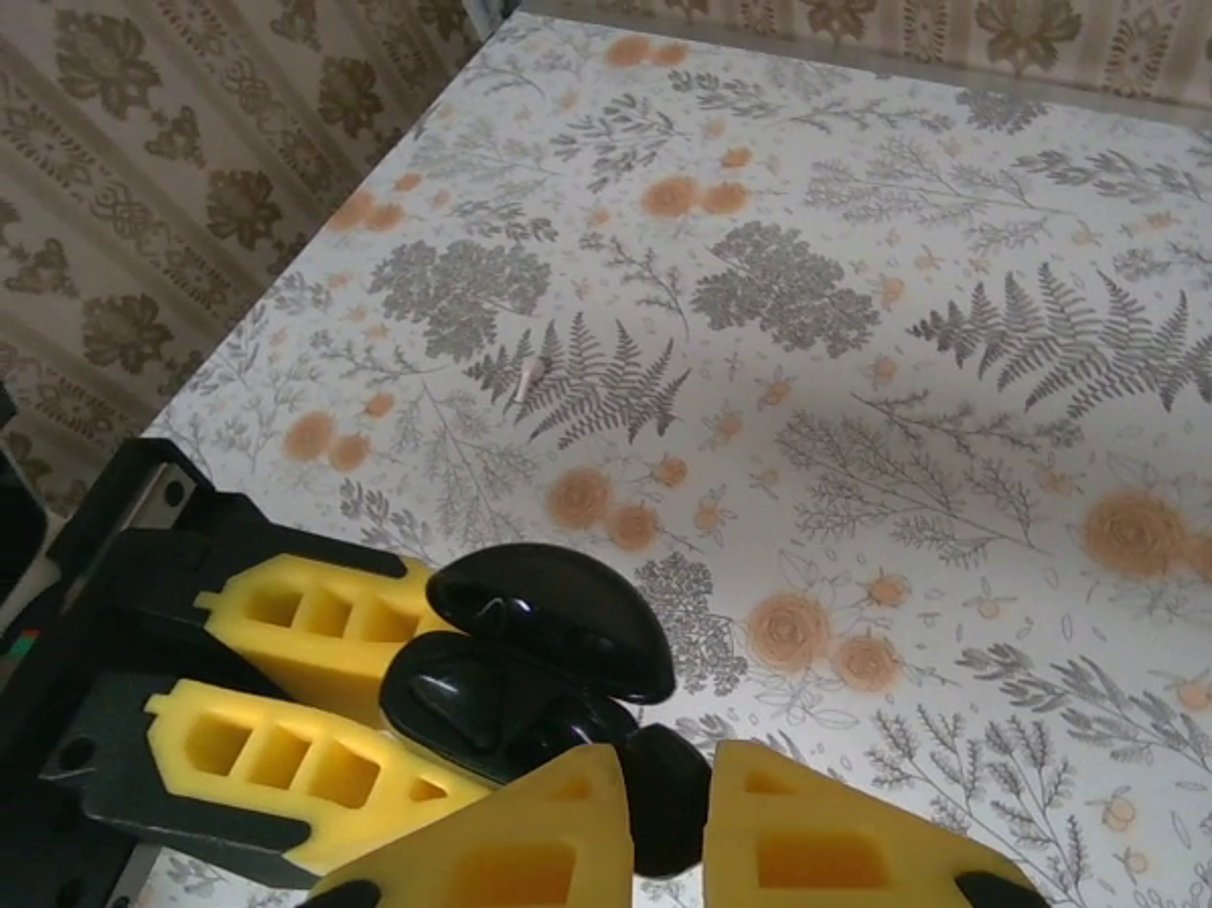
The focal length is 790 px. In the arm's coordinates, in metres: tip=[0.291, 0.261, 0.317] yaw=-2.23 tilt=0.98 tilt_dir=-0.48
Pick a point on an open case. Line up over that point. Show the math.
Open case: at (489, 700)
Where the gripper would land: (835, 892)
Gap right in the image ≈ -0.038 m
Gap up in the image ≈ 0.020 m
Image right, in the arm's axes = (cos(yaw), sin(yaw)) = (cos(-2.23), sin(-2.23)) = (-0.612, -0.790)
Image up, in the arm's axes = (-sin(yaw), cos(yaw)) = (0.790, -0.612)
Move = gap right · image right + gap up · image up = -0.038 · (-0.612, -0.790) + 0.020 · (0.790, -0.612) = (0.039, 0.018) m
Goal = tip + move = (0.291, 0.261) + (0.039, 0.018) = (0.330, 0.279) m
Distance to move = √(0.039² + 0.018²) = 0.043 m
Already lined up (within 0.02 m)? 0.043 ≥ 0.02, so no
